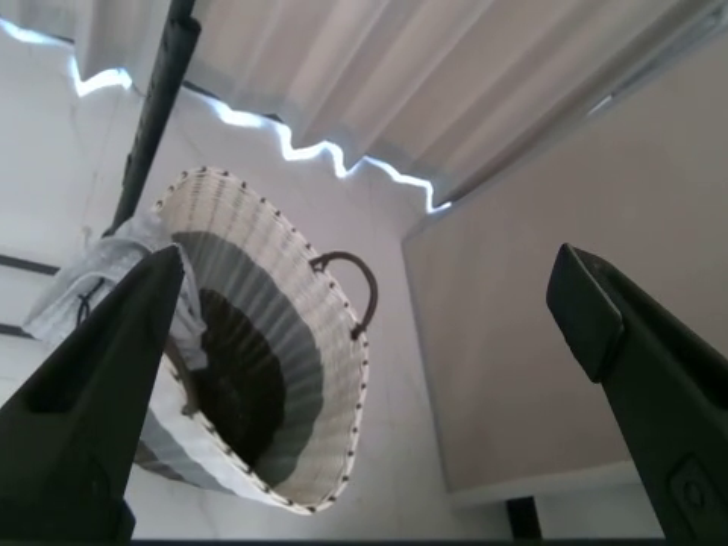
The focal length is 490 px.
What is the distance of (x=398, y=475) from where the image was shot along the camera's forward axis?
1.211 meters

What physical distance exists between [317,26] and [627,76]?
841 millimetres

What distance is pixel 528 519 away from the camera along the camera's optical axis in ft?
4.210

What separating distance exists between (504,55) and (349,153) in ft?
1.774

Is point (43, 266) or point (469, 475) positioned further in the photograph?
point (469, 475)

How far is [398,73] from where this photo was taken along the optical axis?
4.539 feet

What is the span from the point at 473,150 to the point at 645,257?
0.733m

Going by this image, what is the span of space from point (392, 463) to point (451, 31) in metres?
1.099

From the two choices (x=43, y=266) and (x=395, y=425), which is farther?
(x=395, y=425)

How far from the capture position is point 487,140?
1619mm

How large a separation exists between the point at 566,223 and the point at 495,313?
279 millimetres

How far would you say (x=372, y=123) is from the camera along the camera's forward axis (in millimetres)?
1535

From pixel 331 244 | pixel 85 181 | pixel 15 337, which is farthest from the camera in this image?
pixel 331 244

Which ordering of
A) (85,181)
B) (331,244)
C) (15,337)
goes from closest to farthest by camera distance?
(15,337)
(85,181)
(331,244)

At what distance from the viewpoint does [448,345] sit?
1385 millimetres

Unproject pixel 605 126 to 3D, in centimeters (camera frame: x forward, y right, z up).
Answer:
(121.3, 57.7, 35.1)

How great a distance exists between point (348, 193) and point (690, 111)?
36.00 inches

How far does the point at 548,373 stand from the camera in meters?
1.149

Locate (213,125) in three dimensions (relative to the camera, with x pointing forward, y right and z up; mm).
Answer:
(1408, -442, 432)

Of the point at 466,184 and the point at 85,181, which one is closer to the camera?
the point at 85,181

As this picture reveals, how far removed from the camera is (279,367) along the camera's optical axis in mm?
977

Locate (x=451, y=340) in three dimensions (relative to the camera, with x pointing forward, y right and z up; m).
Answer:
(1.381, 0.238, -0.187)

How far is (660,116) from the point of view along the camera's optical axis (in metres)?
1.123
